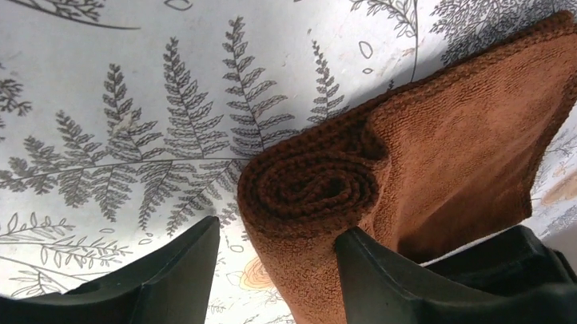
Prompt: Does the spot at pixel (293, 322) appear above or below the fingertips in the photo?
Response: In the photo, the spot at pixel (293, 322) is below the fingertips.

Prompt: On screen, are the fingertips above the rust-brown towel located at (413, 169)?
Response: No.

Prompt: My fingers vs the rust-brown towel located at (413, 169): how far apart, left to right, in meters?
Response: Should be 0.07 m to the right.

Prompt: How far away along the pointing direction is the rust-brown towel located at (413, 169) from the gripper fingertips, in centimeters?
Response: Something like 3 cm.

